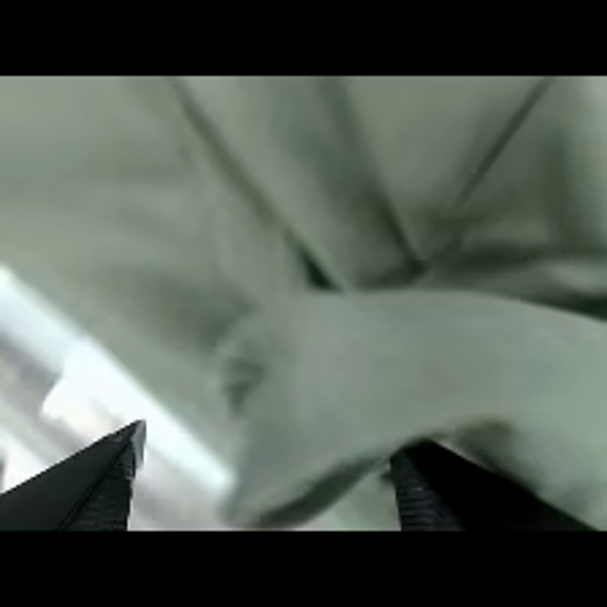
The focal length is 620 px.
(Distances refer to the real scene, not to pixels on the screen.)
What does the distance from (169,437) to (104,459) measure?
19.8cm

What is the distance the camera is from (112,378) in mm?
370

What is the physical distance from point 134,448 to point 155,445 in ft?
0.612

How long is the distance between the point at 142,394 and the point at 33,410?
0.116 m

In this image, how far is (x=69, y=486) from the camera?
5.71 inches

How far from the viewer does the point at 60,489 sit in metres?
0.143

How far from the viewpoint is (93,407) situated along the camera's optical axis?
0.391 meters

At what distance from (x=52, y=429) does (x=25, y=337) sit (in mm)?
66

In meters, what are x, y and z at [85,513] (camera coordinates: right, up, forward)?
(-0.043, -0.043, 0.150)

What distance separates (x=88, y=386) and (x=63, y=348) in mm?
28

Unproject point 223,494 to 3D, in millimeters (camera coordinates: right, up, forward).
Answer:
(-23, -89, 349)

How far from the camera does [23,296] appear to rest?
39.4cm

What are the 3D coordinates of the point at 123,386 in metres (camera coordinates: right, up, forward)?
(-0.083, -0.029, 0.367)

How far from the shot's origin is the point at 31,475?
44.9cm

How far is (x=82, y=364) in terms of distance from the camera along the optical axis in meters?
0.382

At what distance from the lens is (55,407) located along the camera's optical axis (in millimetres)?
416

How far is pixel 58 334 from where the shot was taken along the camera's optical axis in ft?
1.268

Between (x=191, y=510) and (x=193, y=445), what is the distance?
0.049 m
